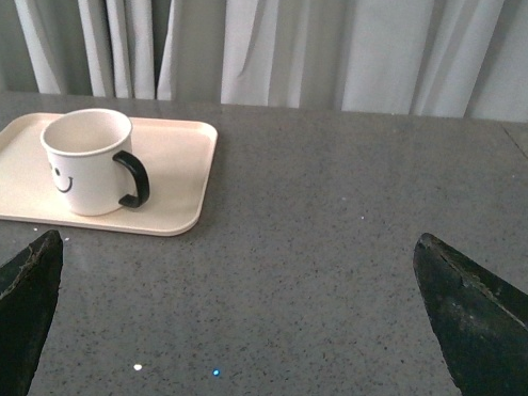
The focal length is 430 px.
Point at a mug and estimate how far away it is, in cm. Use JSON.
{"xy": [98, 175], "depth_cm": 42.0}
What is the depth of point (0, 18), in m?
0.703
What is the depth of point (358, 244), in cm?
42.2
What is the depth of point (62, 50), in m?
0.710
